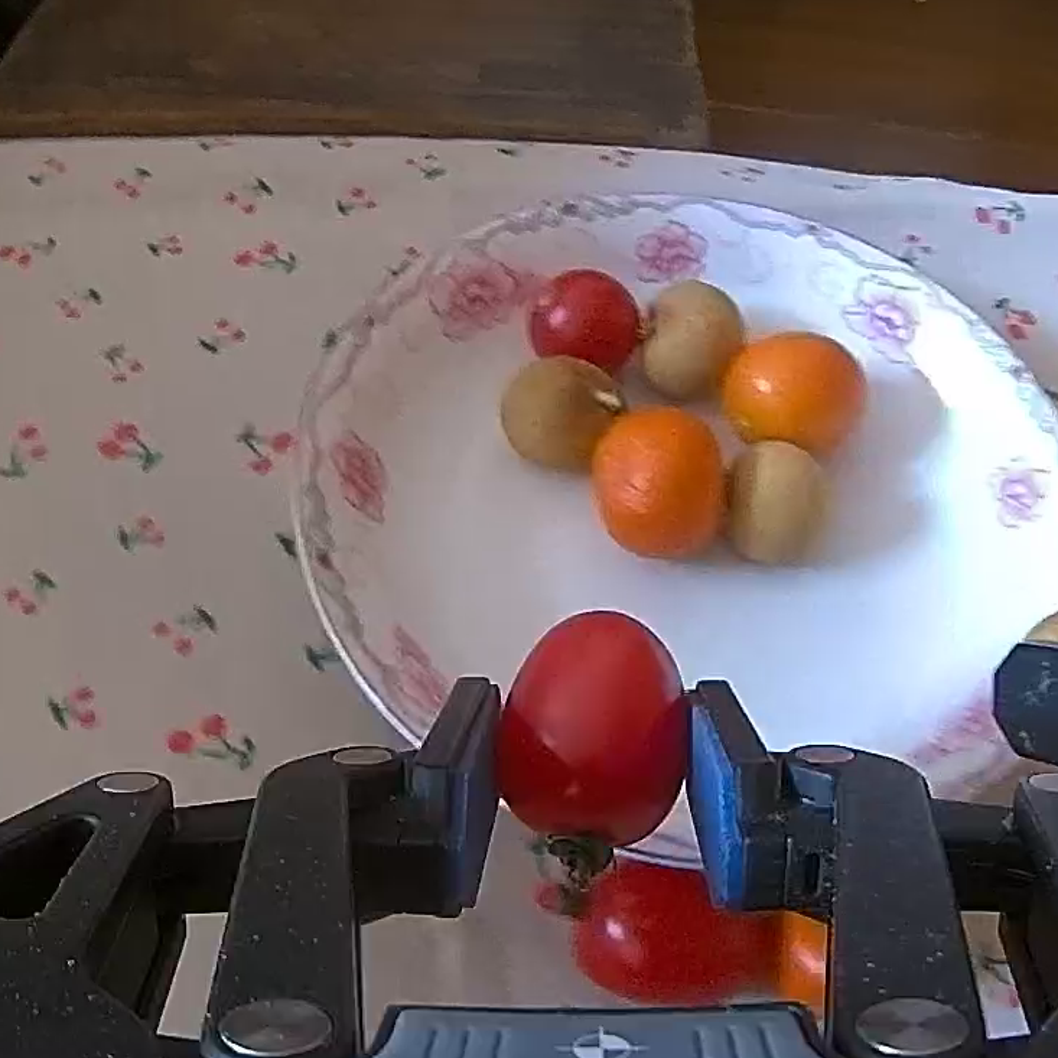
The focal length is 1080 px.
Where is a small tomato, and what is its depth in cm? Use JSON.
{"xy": [586, 319], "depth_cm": 27.2}
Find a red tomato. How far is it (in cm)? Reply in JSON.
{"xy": [591, 728], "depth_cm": 14.0}
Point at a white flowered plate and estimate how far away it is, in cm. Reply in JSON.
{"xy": [950, 640], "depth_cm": 24.6}
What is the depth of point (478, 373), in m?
0.276
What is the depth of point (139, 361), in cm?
28.5
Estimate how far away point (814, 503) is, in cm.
24.9
